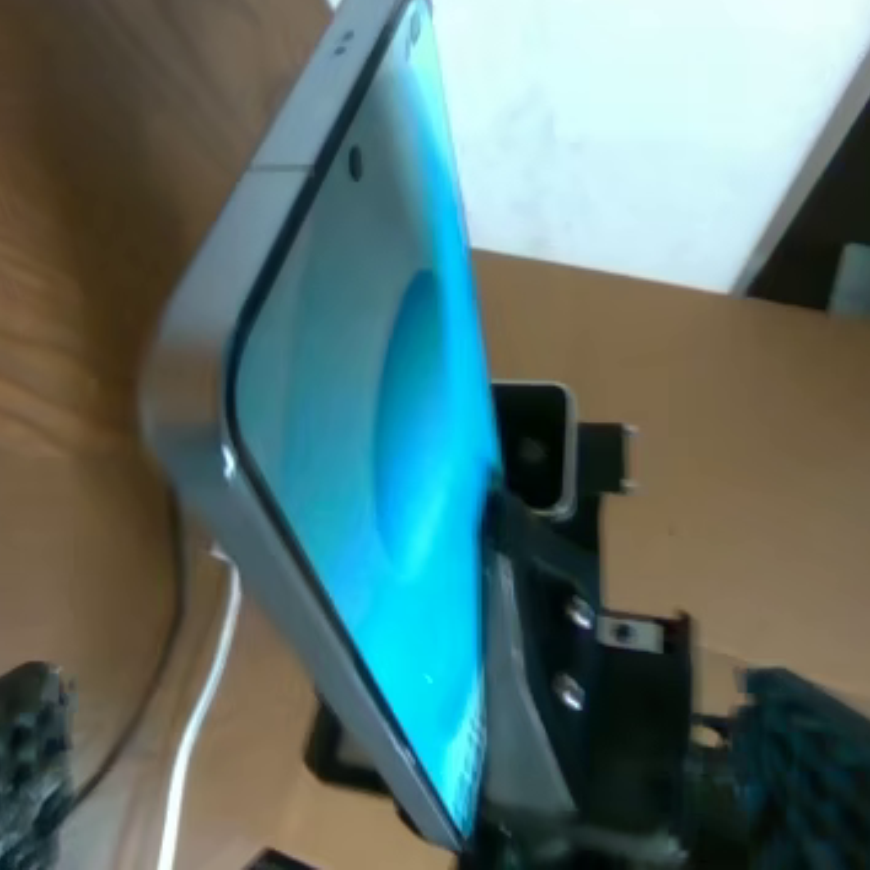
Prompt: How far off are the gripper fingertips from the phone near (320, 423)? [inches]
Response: I'd put it at 1.7 inches.

